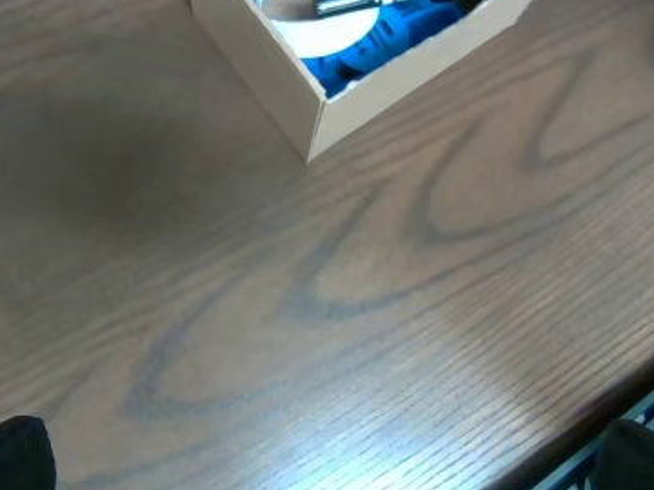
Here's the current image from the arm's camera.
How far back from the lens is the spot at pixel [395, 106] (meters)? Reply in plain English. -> Along the camera's viewing axis, the spot at pixel [395, 106] is 0.411 m out.
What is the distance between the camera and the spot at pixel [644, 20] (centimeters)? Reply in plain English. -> From where the picture was taken, the spot at pixel [644, 20] is about 44.8 cm away.
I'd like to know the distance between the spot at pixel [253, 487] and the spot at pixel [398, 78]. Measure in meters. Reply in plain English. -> Measured point to point, the spot at pixel [253, 487] and the spot at pixel [398, 78] are 0.262 m apart.
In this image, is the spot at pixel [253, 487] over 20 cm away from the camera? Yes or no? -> yes
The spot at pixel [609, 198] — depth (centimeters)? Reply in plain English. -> From where the picture was taken, the spot at pixel [609, 198] is about 41.4 cm away.
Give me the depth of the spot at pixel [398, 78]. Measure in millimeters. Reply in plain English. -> The distance from the camera to the spot at pixel [398, 78] is 362 mm.
